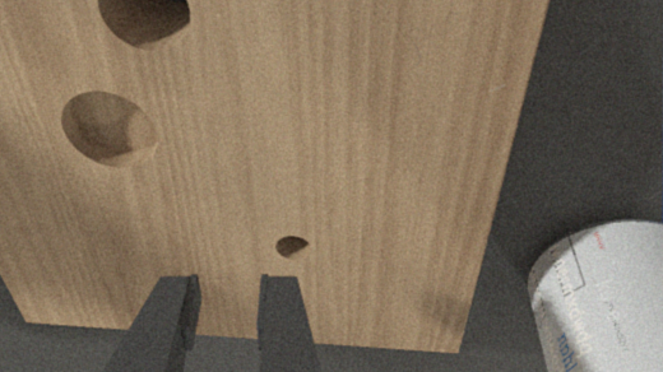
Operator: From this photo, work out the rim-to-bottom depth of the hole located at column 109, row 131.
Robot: 7 mm
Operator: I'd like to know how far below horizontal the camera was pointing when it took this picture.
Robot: 47°
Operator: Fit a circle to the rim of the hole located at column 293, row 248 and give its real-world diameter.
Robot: 10 mm
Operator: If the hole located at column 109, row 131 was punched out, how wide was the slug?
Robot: 24 mm
